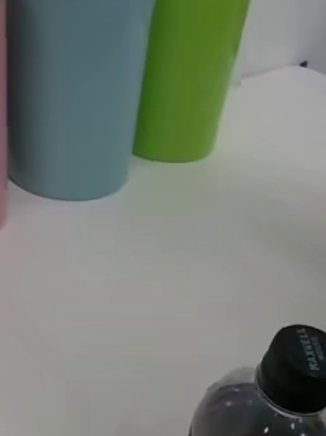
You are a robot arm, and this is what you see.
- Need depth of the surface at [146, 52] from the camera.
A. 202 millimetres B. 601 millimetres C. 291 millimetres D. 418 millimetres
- B. 601 millimetres
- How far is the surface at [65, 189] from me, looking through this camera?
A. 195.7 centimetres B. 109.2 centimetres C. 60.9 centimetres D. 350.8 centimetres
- C. 60.9 centimetres
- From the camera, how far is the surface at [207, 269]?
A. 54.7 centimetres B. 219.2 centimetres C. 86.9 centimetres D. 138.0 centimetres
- A. 54.7 centimetres
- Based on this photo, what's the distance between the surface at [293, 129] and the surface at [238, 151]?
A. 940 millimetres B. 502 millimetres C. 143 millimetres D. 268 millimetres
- C. 143 millimetres
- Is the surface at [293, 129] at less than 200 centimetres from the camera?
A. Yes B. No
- A. Yes
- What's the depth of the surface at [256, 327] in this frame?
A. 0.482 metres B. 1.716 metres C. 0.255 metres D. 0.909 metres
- A. 0.482 metres
